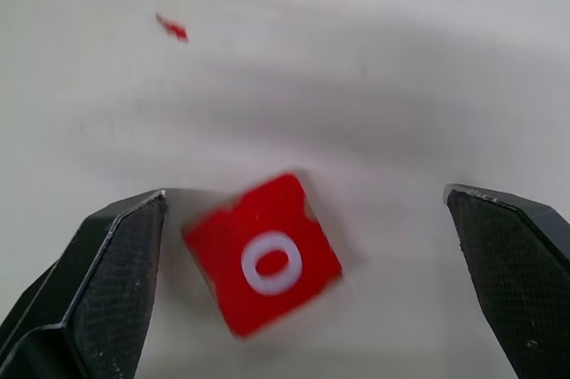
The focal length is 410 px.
Q1. Determine the physical width of the loose red block @ (262, 266).
(A) 1.4 cm (B) 6.4 cm (C) 0.6 cm (D) 3.0 cm
A1. (D) 3.0 cm

Q2. Estimate depth: the loose red block @ (262, 266).
(A) 9.6 cm (B) 18.1 cm
A2. (A) 9.6 cm

